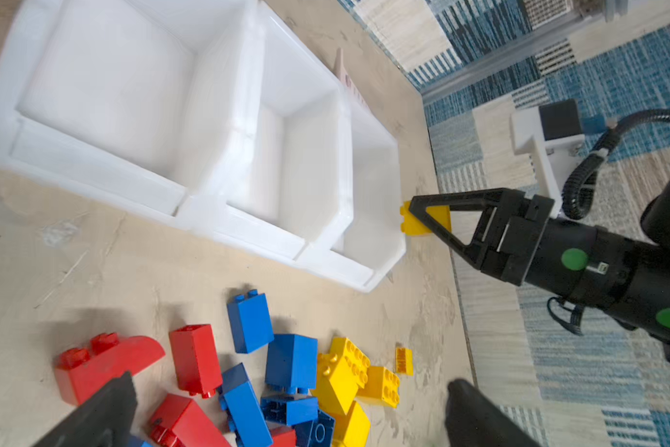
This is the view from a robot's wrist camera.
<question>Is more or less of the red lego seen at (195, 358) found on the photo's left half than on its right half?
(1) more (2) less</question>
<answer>1</answer>
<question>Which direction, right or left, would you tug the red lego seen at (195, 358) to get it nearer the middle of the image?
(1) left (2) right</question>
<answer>2</answer>
